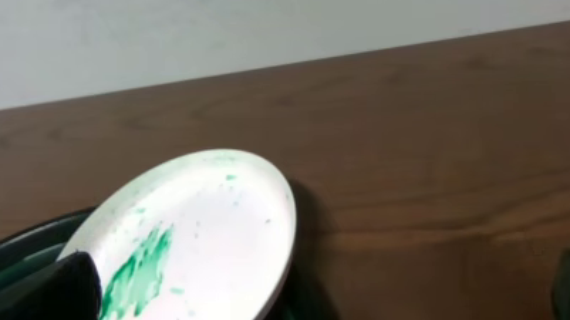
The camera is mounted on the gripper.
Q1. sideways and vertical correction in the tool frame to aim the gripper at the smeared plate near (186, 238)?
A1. left 9.3 cm, then down 13.8 cm

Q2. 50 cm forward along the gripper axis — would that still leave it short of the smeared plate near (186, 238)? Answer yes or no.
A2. no

